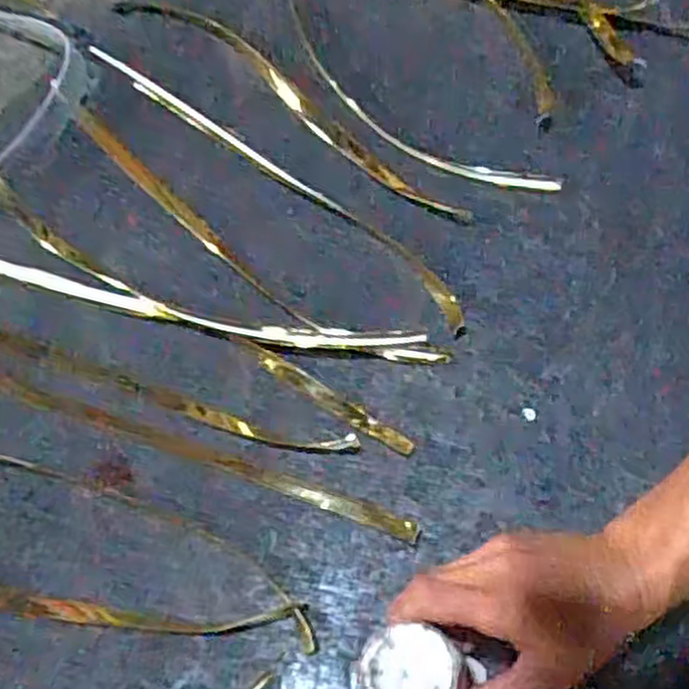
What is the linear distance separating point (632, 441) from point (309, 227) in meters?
0.331

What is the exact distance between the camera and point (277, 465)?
578 millimetres

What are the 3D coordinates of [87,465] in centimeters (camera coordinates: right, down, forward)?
(-19.5, 9.4, 60.1)

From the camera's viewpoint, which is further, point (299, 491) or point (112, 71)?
point (112, 71)

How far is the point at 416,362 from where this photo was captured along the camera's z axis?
1.987 ft

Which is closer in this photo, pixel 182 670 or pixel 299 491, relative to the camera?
pixel 182 670

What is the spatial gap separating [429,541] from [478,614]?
0.171 meters

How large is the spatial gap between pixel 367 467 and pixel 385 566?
7.5 centimetres

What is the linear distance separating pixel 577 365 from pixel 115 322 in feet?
1.252

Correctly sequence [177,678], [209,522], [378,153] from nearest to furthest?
[177,678] → [209,522] → [378,153]

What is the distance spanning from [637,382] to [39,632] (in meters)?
0.480

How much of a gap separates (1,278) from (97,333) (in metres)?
0.101

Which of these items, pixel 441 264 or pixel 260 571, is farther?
pixel 441 264

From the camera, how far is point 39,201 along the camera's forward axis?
2.352ft

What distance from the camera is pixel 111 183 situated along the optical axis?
2.344 ft

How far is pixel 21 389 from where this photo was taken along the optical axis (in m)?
0.646

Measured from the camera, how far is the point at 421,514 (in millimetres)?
551

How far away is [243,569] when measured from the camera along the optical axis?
1.795 ft

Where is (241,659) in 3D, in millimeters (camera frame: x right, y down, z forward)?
(-70, 215, 514)

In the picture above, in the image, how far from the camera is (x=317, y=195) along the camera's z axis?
685mm

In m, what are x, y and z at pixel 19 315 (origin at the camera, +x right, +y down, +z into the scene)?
(-0.268, -0.022, 0.669)

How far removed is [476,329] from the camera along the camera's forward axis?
0.613 m

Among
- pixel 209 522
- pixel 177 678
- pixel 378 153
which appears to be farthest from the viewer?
pixel 378 153
